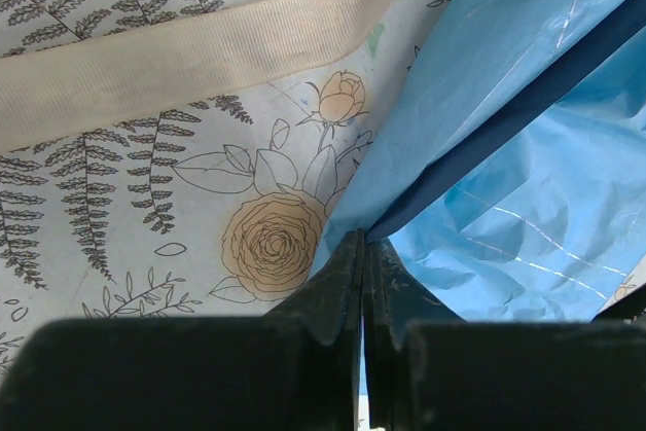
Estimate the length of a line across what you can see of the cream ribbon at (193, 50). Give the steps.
Real span ≈ 2.4 cm
Edge pixels: (185, 18), (206, 98)
Span in pixels = √((206 − 185)² + (98 − 18)²) = 83 px
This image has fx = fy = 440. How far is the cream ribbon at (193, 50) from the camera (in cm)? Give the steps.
Distance = focal length × real span / span in pixels = 440 × 2.4 / 83 = 12.7 cm
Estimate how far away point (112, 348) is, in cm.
3.2
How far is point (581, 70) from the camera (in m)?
0.126
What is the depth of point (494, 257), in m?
0.157
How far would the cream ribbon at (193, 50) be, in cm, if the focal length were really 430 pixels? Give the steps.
Distance = focal length × real span / span in pixels = 430 × 2.4 / 83 = 12.4 cm
